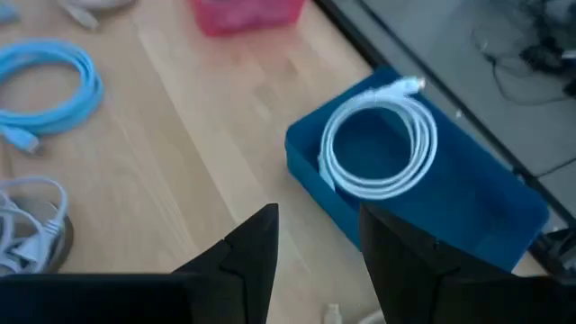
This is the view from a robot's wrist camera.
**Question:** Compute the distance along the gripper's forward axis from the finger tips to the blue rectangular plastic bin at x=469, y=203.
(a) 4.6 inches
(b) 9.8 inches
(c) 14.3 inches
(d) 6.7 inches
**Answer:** (b) 9.8 inches

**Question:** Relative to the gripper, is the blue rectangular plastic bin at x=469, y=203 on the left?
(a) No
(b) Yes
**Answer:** (a) No

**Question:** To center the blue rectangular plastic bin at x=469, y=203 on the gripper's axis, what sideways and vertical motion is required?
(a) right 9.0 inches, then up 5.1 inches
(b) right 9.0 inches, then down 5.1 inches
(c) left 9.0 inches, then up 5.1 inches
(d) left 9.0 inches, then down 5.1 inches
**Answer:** (b) right 9.0 inches, then down 5.1 inches

